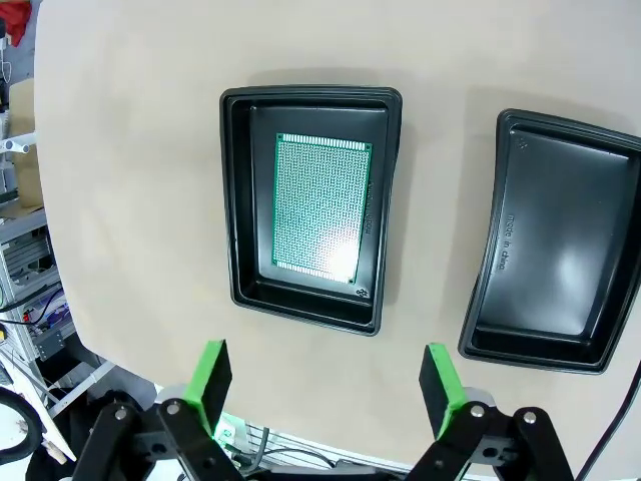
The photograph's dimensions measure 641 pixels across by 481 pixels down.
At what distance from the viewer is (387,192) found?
9.34 inches

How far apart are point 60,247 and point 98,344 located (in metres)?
0.175

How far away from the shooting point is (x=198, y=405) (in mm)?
98

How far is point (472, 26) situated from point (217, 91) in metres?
0.216

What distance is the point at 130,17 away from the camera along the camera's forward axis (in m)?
0.285

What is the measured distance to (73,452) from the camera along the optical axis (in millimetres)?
1298

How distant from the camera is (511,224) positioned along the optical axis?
0.244 meters

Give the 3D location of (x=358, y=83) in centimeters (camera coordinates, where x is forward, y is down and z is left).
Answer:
(24.8, -12.5, -2.8)

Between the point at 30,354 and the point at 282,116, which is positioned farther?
the point at 30,354

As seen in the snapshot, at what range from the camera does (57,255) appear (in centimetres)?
46.5

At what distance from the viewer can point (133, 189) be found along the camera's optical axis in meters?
0.358

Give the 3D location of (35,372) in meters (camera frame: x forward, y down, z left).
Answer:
(1.819, 0.853, 1.995)

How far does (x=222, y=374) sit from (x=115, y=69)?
1.184ft

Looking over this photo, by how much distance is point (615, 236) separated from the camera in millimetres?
215

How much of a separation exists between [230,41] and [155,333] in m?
0.362

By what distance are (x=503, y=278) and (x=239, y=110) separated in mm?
250

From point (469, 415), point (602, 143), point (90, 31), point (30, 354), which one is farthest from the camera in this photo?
point (30, 354)

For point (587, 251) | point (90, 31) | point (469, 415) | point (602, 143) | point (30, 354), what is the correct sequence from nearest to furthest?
point (469, 415), point (602, 143), point (587, 251), point (90, 31), point (30, 354)

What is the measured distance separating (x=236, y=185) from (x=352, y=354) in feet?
0.621

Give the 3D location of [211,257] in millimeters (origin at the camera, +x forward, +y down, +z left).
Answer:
(350, 7, 110)

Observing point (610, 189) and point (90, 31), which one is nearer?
point (610, 189)

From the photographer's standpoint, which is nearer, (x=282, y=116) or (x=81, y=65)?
(x=282, y=116)

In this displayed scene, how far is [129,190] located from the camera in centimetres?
36.0
